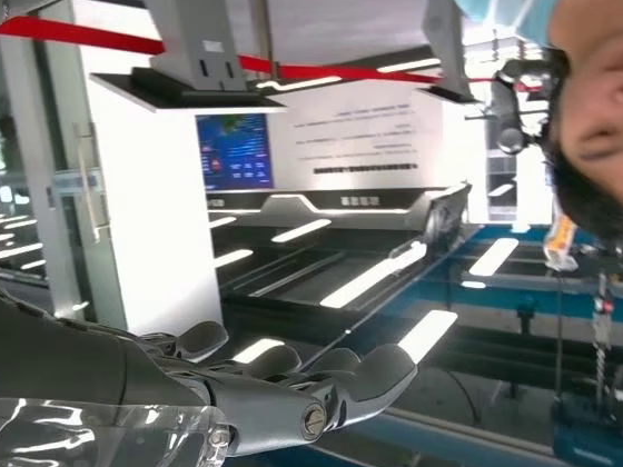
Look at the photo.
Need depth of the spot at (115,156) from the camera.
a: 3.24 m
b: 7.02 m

a: 3.24 m

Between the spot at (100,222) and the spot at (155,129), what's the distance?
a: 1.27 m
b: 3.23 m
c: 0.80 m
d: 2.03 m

c: 0.80 m

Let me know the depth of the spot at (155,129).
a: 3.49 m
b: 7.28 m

a: 3.49 m

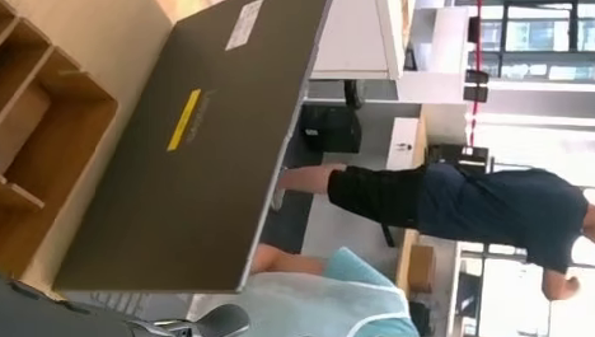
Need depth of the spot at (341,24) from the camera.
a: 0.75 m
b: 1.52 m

a: 0.75 m

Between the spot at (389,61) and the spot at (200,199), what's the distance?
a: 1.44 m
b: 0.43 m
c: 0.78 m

b: 0.43 m

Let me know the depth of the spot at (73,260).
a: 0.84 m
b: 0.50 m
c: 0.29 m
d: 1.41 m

b: 0.50 m

